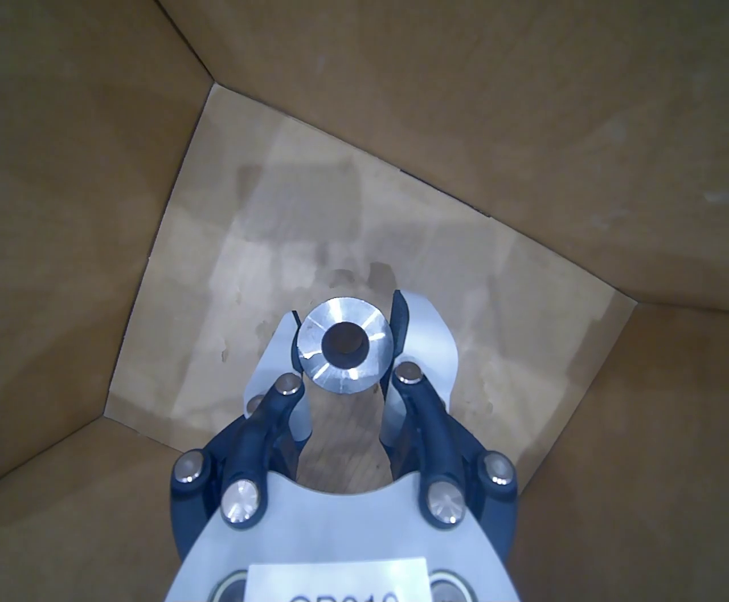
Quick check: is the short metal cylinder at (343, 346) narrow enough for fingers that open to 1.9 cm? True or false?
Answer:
false
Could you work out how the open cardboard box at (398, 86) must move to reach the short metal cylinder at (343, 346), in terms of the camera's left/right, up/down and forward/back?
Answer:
2.0 cm left / 9.3 cm down / 0.8 cm forward
